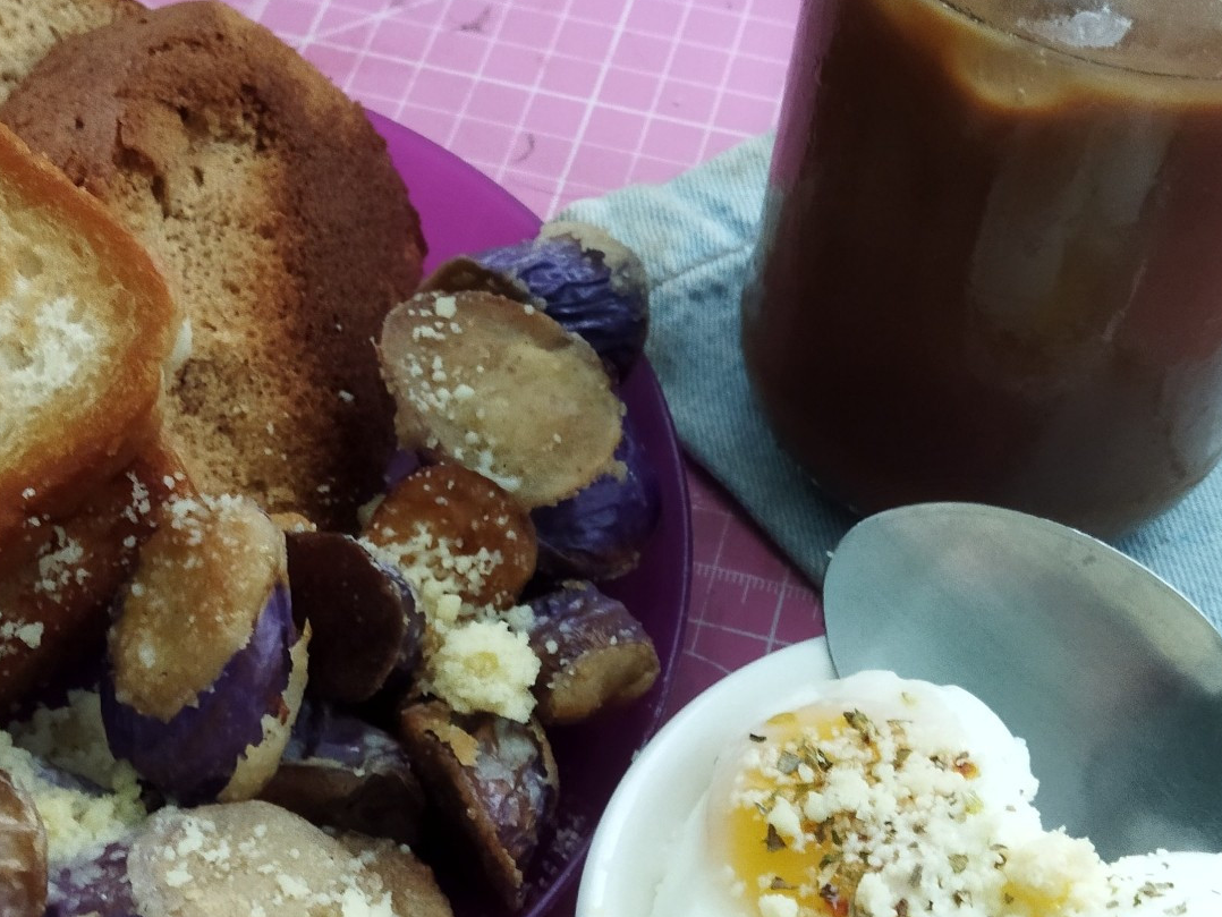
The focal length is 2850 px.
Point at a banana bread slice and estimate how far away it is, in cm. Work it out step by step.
Pixel: (244, 238)
Edge pixels: (149, 11), (353, 519)
Size in pixels = sqrt((353 - 149)^2 + (519 - 11)^2) = 547 px
Actual size: about 7.3 cm
Depth = focal length * actual size / size in pixels = 2850 * 7.3 / 547 = 38.0 cm
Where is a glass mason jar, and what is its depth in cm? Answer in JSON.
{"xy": [1103, 30], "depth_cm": 32.9}
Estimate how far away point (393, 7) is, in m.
0.472
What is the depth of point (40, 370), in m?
0.357
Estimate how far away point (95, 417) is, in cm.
35.4
